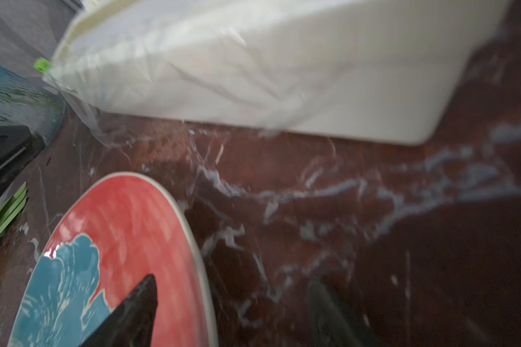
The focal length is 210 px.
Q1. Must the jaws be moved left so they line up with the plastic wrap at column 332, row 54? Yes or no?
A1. No

